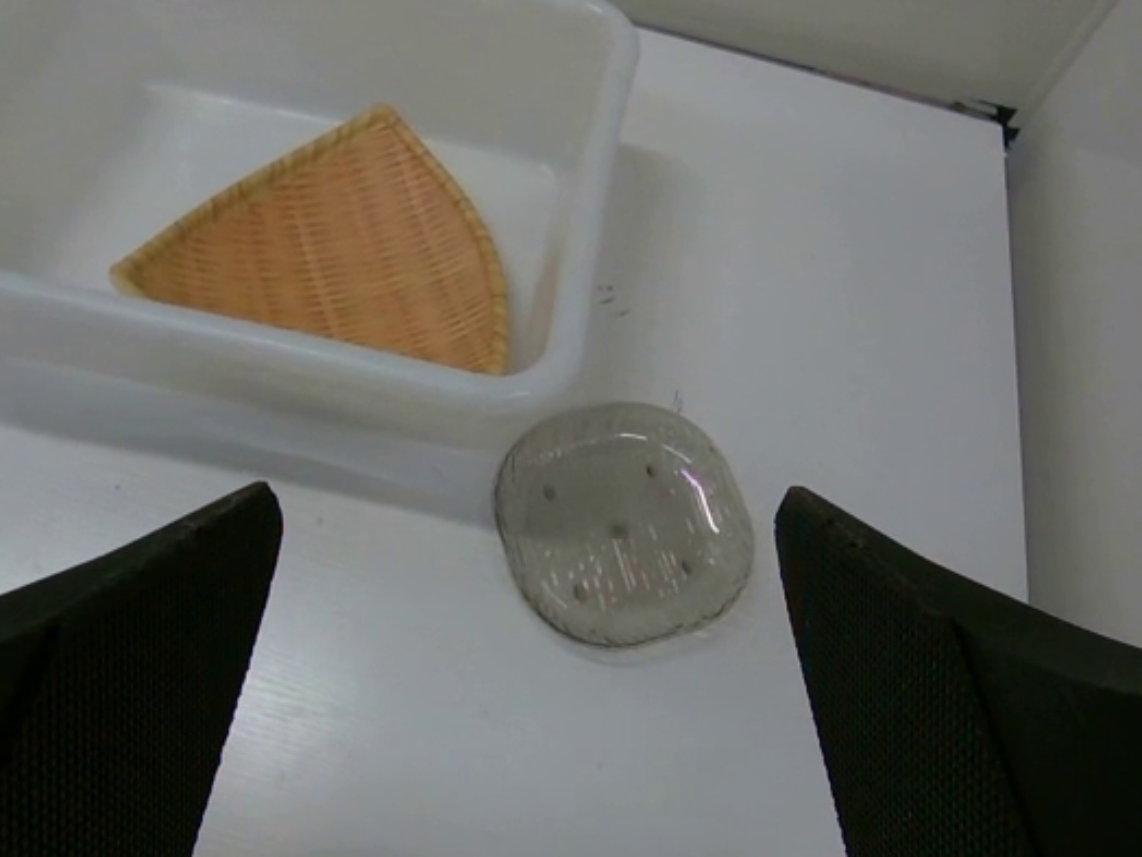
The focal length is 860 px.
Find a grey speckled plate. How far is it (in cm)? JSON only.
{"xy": [624, 528], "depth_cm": 50.4}
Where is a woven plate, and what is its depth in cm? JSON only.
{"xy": [349, 240], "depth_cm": 56.6}
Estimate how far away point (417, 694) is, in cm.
44.7
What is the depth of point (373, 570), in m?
0.476
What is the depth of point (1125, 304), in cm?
55.1
